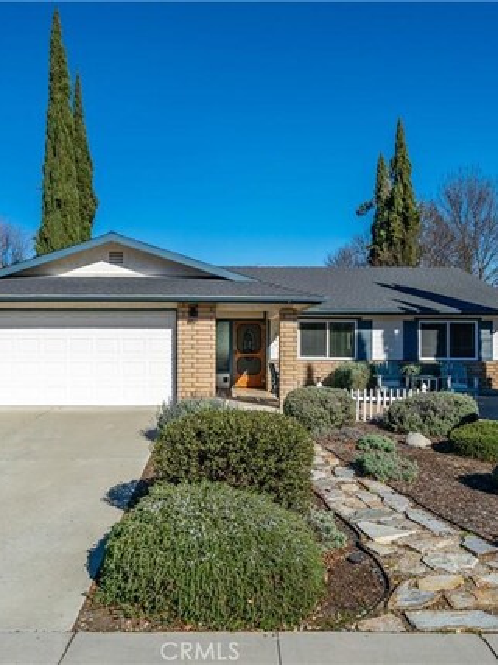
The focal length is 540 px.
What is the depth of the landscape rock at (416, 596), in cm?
370.6
